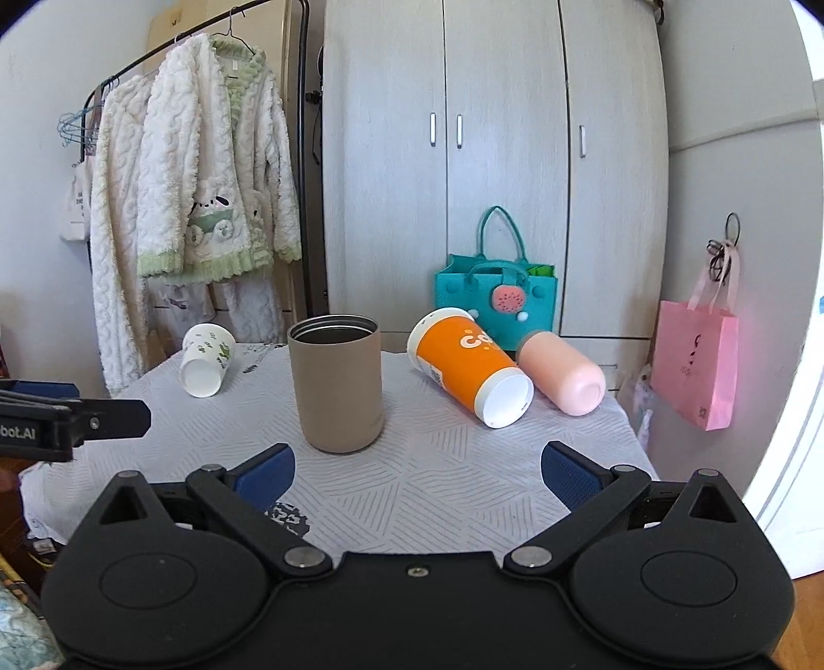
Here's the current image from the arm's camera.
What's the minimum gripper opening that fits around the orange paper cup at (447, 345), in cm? about 6.7 centimeters
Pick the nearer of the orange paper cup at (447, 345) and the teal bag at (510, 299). the orange paper cup
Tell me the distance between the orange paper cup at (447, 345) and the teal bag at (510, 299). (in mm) about 527 millimeters
